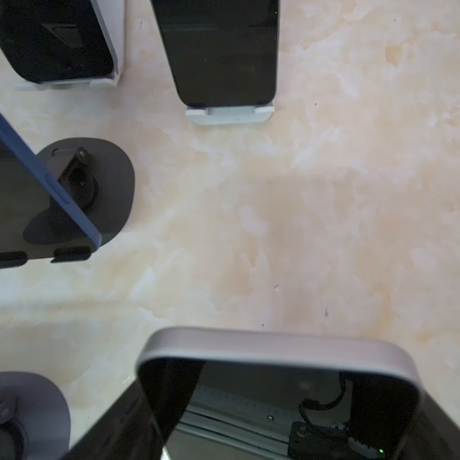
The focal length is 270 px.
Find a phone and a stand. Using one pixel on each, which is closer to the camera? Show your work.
Phone: at (218, 10), depth ≈ 15.4 cm
Stand: at (221, 115), depth ≈ 21.1 cm
Comparison: 15.4 < 21.1
Closer to the camera: phone
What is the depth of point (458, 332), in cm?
19.4
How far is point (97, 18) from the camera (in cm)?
17.8
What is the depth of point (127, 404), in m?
0.072
